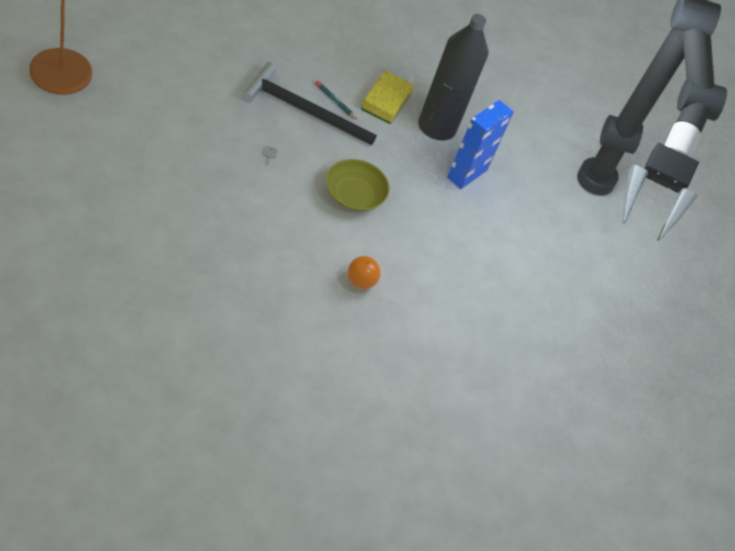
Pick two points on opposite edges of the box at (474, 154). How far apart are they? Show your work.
Physical size ≈ 20.6 cm
Opposite edges: (459, 189), (499, 100)
Size in pixels = sqrt((499 - 459)^2 + (189 - 100)^2) = 98 px
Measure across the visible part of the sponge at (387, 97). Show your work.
Physical size ≈ 7.6 cm
Opposite edges: (372, 87), (401, 107)
Size in pixels = sqrt((401 - 372)^2 + (107 - 87)^2) = 35 px
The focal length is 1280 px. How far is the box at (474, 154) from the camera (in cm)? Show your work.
Depth = focal length * physical size / size in pixels = 1280 * 20.6 / 98 = 269.1 cm
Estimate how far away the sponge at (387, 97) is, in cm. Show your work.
Depth = focal length * physical size / size in pixels = 1280 * 7.6 / 35 = 277.9 cm
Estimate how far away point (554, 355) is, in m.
2.460
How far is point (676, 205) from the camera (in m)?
2.290
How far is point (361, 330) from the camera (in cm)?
239.5
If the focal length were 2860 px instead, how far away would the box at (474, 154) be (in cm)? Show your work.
Depth = focal length * physical size / size in pixels = 2860 * 20.6 / 98 = 601.2 cm
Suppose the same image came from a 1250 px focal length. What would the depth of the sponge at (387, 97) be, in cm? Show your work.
Depth = focal length * physical size / size in pixels = 1250 * 7.6 / 35 = 271.4 cm
